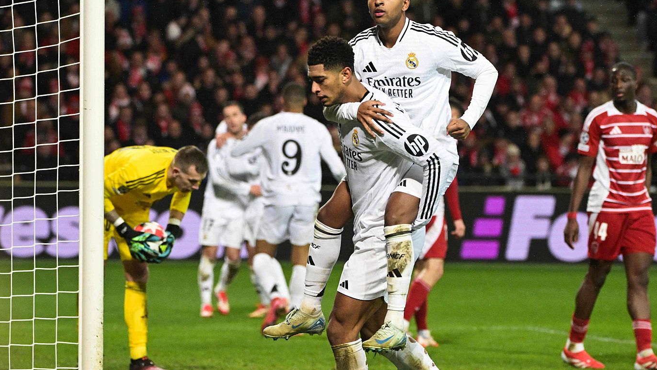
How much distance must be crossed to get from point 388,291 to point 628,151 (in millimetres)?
5614

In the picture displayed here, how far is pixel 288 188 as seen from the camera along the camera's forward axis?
18.6 m

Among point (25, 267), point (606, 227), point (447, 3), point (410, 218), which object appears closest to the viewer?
point (410, 218)

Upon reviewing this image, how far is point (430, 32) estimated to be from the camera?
10054mm

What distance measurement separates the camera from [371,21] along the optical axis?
37.5m

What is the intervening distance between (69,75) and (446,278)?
10511 mm

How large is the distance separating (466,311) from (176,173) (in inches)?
339

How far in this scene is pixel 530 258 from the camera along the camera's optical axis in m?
28.5

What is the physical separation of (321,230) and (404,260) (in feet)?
3.03

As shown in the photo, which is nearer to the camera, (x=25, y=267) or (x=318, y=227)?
(x=318, y=227)

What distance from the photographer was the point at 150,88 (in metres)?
34.4

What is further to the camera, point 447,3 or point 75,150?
point 447,3

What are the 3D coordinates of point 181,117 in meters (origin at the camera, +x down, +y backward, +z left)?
(-1.21, -32.58, 2.64)

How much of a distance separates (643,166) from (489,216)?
14189 mm

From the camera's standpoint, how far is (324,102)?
29.8 feet

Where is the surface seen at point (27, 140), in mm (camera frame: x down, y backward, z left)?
(-771, -31343, 5215)

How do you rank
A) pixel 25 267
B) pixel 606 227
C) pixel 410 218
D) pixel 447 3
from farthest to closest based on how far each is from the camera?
pixel 447 3
pixel 25 267
pixel 606 227
pixel 410 218

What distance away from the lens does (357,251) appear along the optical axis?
9.22 m

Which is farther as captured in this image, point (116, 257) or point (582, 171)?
point (116, 257)

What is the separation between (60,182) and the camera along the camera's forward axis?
2940 cm

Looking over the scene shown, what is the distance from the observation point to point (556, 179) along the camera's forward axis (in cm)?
2923

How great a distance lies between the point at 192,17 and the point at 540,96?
23.9 feet

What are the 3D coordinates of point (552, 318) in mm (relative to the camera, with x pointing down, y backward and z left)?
(1443, -19517, -2423)
